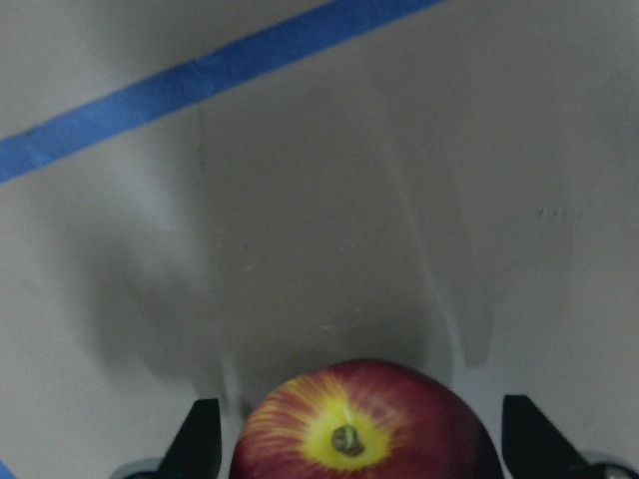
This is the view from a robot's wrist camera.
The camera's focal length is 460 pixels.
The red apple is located 0.051 m from the end effector's fingertips.
